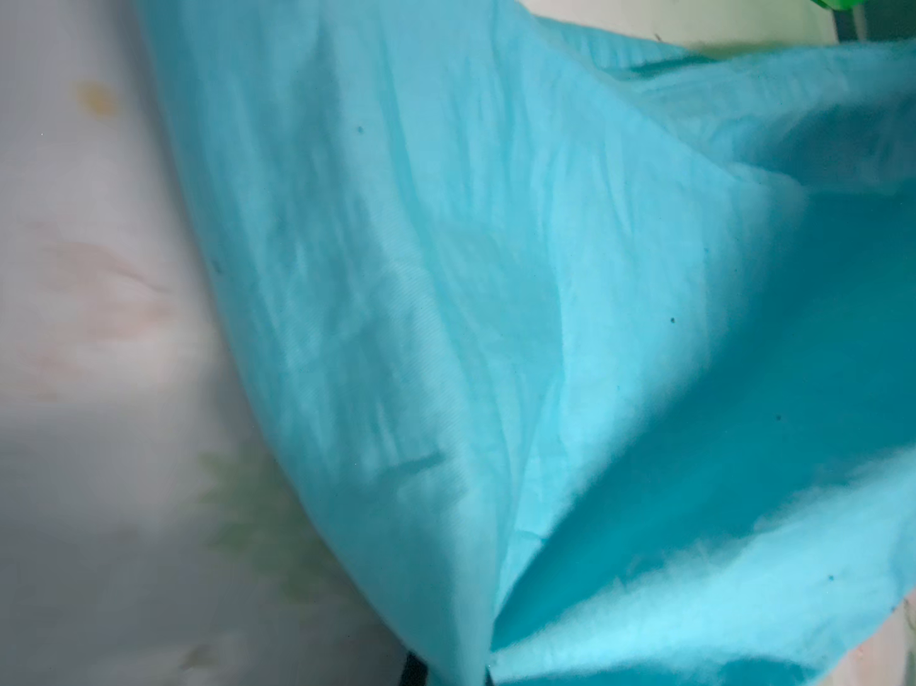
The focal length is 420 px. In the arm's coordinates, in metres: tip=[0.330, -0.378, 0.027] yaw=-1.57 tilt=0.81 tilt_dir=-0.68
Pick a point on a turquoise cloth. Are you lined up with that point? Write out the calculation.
Turquoise cloth: pixel (508, 293)
Where the gripper would land if lowered vertically: (423, 617)
Gap right in the image ≈ 0.009 m
Gap up in the image ≈ 0.073 m
Image right, in the arm's axes = (cos(yaw), sin(yaw)) = (cos(-1.57), sin(-1.57)) = (0.001, -1.000)
Image up, in the arm's axes = (-sin(yaw), cos(yaw)) = (1.000, 0.001)
Move = gap right · image right + gap up · image up = 0.009 · (0.001, -1.000) + 0.073 · (1.000, 0.001) = (0.073, -0.009) m
New position = tip + move = (0.330, -0.378) + (0.073, -0.009) = (0.403, -0.387) m
Length of the move = √(0.073² + (-0.009)²) = 0.074 m
Lined up (within 0.02 m)? 0.074 ≥ 0.02, so no
